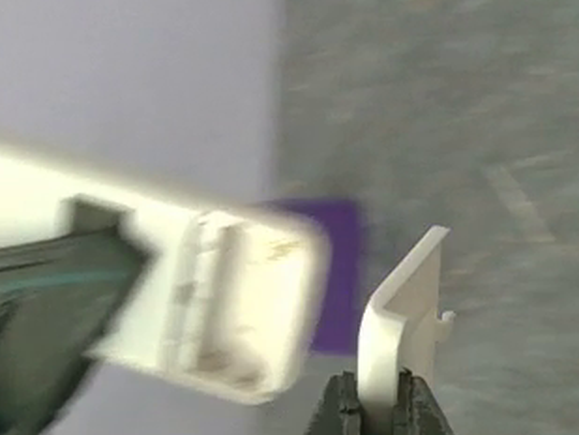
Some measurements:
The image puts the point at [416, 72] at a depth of 505 mm.
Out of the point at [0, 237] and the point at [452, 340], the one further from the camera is the point at [452, 340].
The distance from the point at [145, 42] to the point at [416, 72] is 327 mm.
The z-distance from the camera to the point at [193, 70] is 767 mm.
